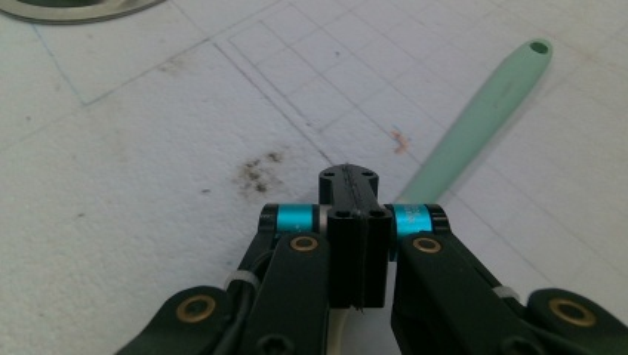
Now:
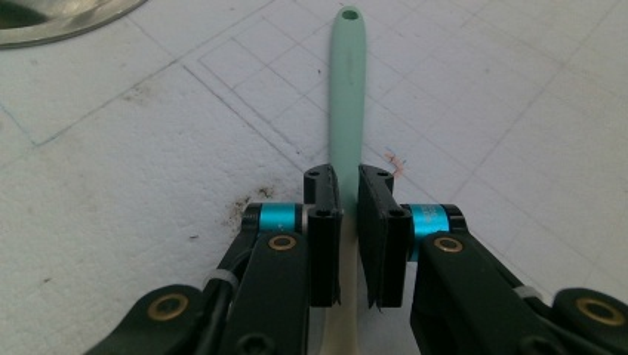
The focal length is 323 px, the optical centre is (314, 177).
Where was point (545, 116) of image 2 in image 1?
[562, 105]
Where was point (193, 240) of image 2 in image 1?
[205, 193]
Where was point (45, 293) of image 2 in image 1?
[78, 225]
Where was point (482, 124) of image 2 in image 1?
[492, 110]
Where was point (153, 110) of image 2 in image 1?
[183, 80]
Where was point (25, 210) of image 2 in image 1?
[70, 157]
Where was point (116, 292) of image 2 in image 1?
[135, 230]
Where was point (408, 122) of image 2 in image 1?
[417, 103]
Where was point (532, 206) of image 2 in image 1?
[535, 190]
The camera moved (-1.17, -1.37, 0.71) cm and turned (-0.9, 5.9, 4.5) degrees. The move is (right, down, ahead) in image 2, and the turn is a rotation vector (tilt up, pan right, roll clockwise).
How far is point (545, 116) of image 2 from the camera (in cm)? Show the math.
Match in image 1: (562, 105)
Lens distortion: small
With the camera's turn undone = (562, 105) rotated by (0.9, -5.9, -4.5) degrees = (508, 88)
Disparity in x = 508 - 545 = -37 px
Pixels from centre = 508 - 314 = 194 px
Depth = (focal length · move right - pixels from centre · move ahead) / disparity = (323 · (-1.17) - 194 · 0.71) / (-37) = (-377.91 - 137.74) / (-37) = -515.65 / (-37) = 13.9 cm
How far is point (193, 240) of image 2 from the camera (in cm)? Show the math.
Match in image 1: (205, 193)
Lens distortion: small
With the camera's turn undone = (205, 193) rotated by (0.9, -5.9, -4.5) degrees = (168, 199)
Disparity in y = 199 - 240 = -41 px
Pixels from centre = 199 - 177 = 22 px
Depth = (focal length · move down - pixels from centre · move ahead) / disparity = (323 · (-1.37) - 22 · 0.71) / (-41) = (-442.51 - 15.62) / (-41) = -458.13 / (-41) = 11.2 cm
